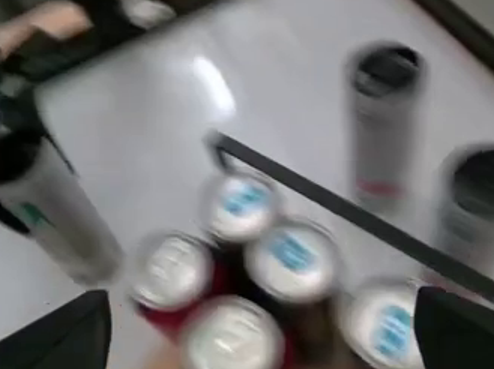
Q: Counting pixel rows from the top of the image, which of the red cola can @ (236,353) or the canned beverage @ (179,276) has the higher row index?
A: The red cola can.
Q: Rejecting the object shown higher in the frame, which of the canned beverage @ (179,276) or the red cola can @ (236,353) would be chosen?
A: The red cola can.
